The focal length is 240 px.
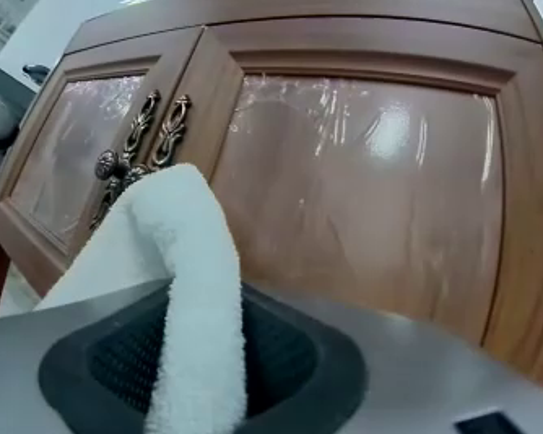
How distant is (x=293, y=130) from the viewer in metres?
0.151

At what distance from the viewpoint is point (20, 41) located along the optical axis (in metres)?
1.268

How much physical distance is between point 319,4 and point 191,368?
0.250 m

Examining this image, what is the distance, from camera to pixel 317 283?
0.426 feet

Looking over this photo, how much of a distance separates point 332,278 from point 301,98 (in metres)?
0.111

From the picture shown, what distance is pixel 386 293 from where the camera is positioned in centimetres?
12.3

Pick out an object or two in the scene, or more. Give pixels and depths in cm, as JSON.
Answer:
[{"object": "white cloth", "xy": [191, 324], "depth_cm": 9.2}]

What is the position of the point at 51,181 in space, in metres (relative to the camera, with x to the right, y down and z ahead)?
(-0.234, -0.027, 0.196)

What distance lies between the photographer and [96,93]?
210 millimetres

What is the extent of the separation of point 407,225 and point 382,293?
36 millimetres

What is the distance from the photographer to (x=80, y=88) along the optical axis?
22.0 centimetres

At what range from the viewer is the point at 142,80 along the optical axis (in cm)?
19.4

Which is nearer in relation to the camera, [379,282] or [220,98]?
[379,282]

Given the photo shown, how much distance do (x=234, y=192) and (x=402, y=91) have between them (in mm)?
124

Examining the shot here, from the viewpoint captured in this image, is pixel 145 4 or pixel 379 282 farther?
pixel 145 4

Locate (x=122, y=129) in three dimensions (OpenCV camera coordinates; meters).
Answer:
(-0.130, -0.074, 0.180)

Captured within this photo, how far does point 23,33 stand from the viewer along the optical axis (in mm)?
1257

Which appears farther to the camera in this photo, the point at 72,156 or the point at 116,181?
the point at 72,156
